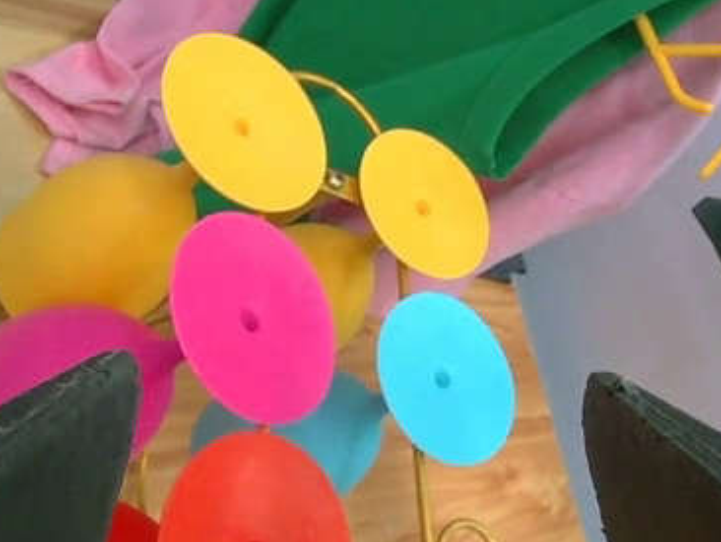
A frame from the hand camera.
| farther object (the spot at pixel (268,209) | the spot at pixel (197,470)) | the spot at pixel (268,209) |
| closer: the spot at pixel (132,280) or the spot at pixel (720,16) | the spot at pixel (132,280) |
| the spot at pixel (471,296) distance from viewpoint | 36.1 in |
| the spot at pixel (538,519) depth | 33.1 in |
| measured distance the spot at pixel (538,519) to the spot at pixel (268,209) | 26.4 in |
